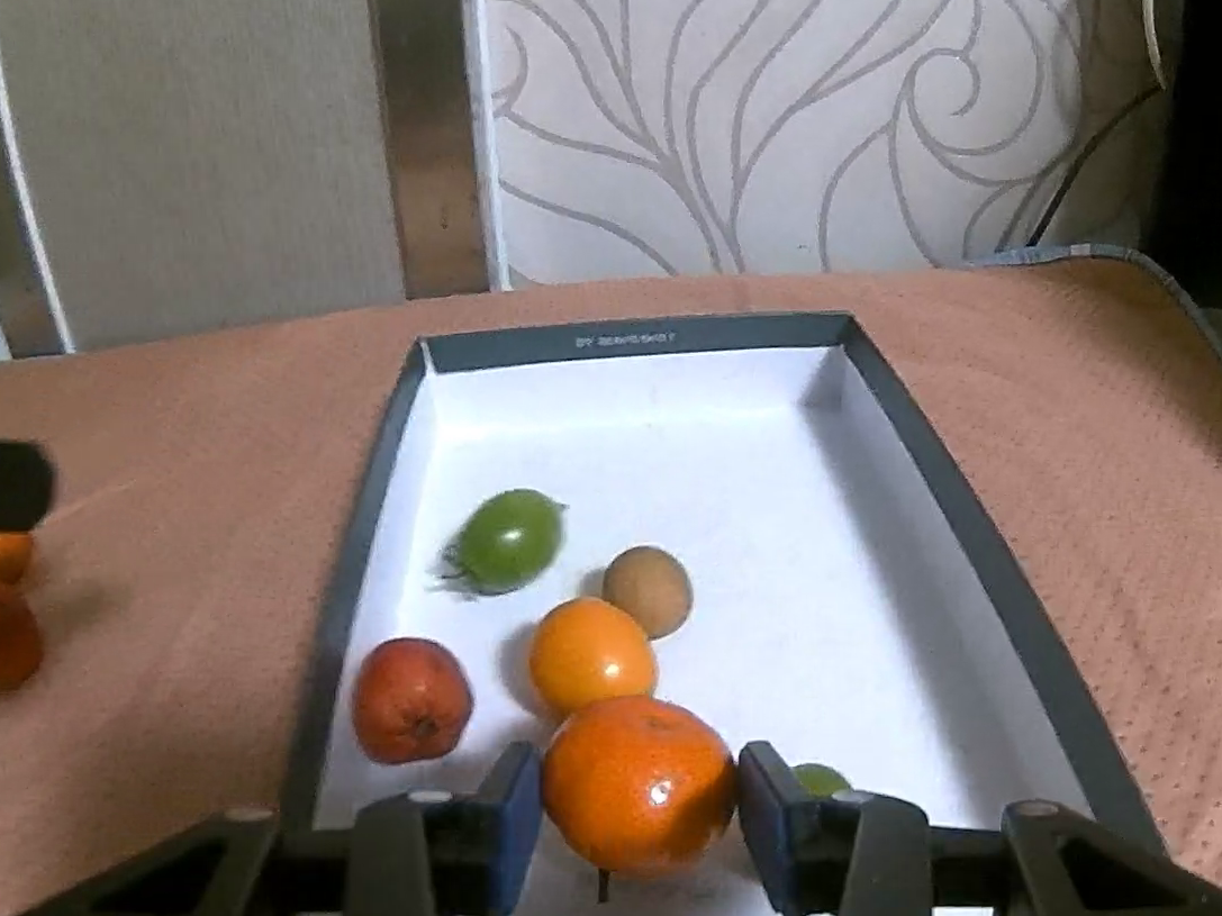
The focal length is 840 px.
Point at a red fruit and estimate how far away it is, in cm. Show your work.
Pixel: (412, 696)
Opposite edges: (412, 638), (412, 760)
Size in the image = 760 - 638 = 122 px
Actual size ≈ 3.0 cm
Depth = focal length × actual size / size in the image = 840 × 3.0 / 122 = 20.7 cm
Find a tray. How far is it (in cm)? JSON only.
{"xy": [868, 629], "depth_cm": 24.1}
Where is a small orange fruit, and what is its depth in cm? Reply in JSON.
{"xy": [636, 781], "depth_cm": 13.2}
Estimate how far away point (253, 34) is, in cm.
39.3
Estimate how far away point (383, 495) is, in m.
0.247
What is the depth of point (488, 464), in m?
0.309
